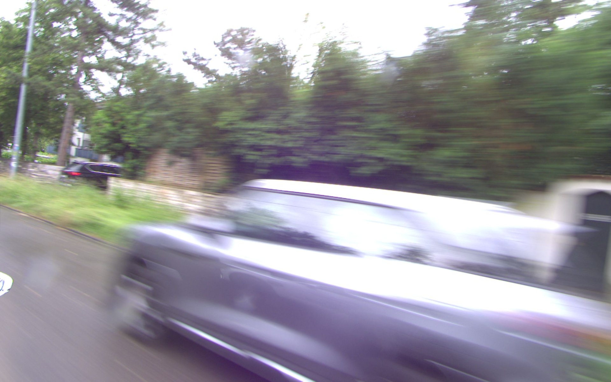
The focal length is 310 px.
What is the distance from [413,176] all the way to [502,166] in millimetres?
1779

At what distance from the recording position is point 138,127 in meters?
13.5

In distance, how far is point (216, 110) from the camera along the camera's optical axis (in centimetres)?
970

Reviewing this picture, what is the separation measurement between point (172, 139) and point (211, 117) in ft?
9.38

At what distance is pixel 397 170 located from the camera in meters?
8.26

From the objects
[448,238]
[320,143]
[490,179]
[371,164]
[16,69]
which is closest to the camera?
[448,238]

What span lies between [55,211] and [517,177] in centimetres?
1126

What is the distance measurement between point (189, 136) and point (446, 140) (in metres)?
9.96

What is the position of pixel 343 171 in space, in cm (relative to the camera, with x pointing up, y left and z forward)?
(74, -101, 876)

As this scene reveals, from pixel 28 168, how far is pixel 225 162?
1685 centimetres

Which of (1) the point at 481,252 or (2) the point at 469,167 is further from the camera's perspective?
(2) the point at 469,167

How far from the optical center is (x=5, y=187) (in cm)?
1122

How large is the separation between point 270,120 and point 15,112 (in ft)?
76.7

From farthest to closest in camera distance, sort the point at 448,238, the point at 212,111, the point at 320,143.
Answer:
the point at 212,111 → the point at 320,143 → the point at 448,238

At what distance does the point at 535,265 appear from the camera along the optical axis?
168cm

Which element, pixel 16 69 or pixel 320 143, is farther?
pixel 16 69

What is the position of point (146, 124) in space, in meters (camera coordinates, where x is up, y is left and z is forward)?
(3.03, 6.78, 13.25)

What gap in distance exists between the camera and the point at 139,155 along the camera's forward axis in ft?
47.4

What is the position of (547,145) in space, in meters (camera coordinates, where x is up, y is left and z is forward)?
(1.05, -4.86, 6.33)

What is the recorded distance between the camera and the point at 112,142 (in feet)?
46.1

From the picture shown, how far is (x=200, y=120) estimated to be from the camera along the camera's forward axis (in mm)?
9143

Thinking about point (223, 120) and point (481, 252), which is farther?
point (223, 120)

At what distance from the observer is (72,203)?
8542 mm
